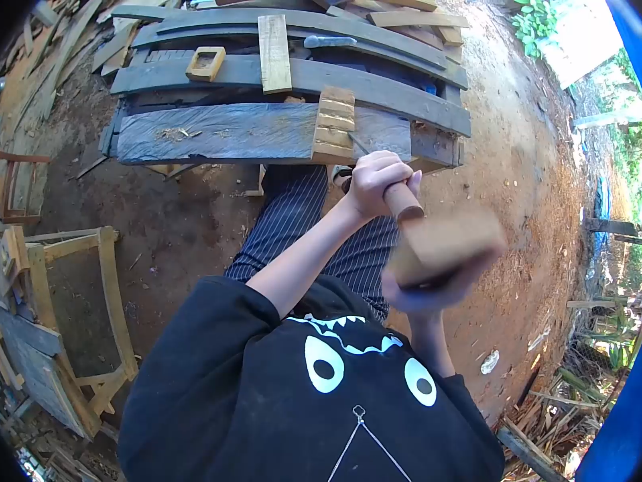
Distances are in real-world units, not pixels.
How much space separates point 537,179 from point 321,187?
2140mm

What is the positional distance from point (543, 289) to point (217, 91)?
9.233 ft

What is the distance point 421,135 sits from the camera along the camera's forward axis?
0.558 meters

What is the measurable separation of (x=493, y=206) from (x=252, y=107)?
1586 mm

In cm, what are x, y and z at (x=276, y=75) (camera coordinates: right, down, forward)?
(-9.0, -32.9, 40.6)

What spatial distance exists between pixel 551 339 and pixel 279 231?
3.372m

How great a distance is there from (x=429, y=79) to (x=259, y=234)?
2.003ft

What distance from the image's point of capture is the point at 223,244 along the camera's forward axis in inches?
42.82

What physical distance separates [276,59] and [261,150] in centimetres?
20.5

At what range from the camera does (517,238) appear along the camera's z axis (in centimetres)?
144.9

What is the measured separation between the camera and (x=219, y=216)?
3.489ft

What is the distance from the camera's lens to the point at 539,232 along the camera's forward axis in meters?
1.523

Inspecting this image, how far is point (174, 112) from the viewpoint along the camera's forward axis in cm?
40.8

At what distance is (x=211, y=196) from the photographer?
3.458ft

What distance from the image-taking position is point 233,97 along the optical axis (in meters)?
0.486

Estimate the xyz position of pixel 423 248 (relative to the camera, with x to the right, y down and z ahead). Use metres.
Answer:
(0.066, 0.005, 0.149)

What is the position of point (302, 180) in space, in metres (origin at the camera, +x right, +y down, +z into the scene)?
(-0.040, -0.126, 0.504)

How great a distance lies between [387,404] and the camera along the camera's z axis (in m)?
0.179
